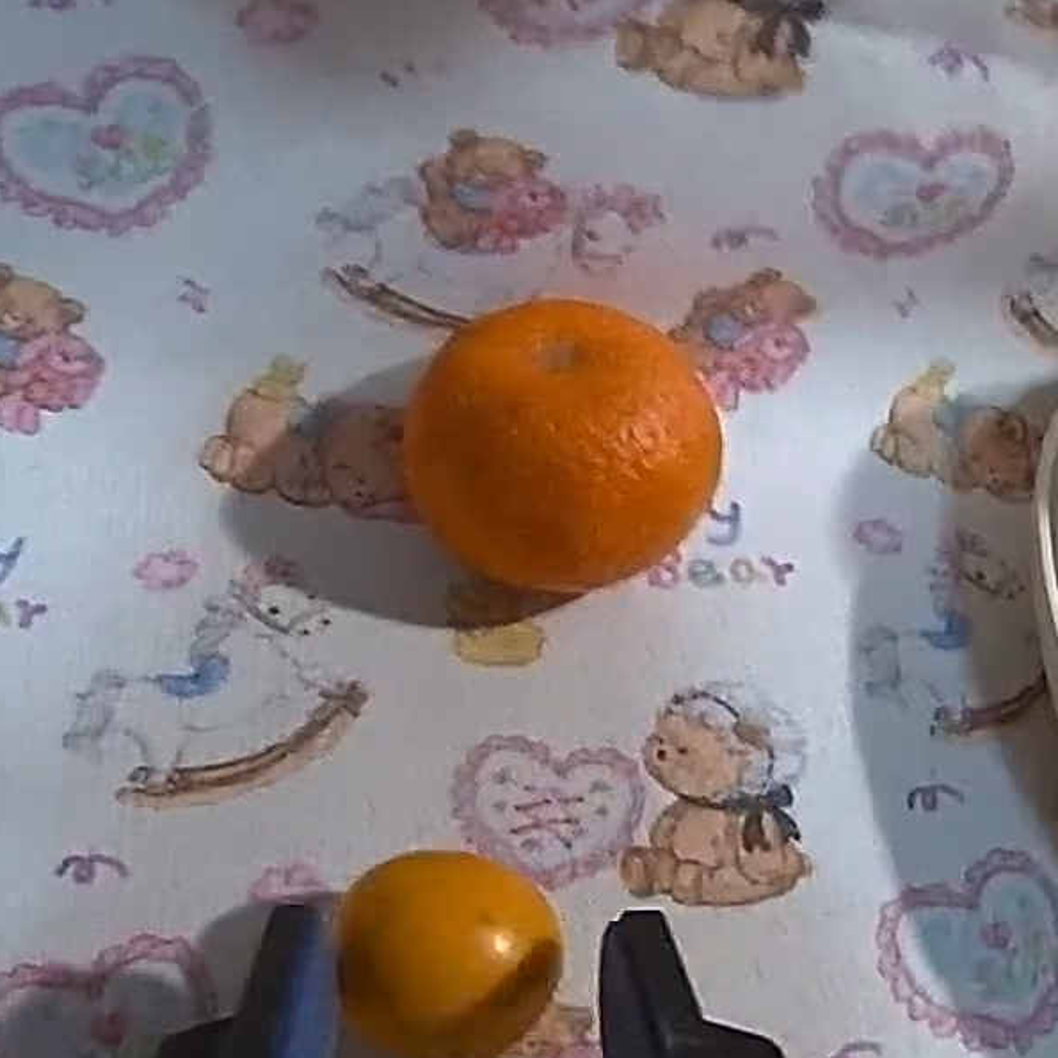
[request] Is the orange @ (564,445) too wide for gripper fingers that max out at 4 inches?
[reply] No.
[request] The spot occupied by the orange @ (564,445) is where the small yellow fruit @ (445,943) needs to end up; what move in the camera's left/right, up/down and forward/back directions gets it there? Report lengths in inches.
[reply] 0.7 inches right, 2.5 inches up, 1.4 inches forward.
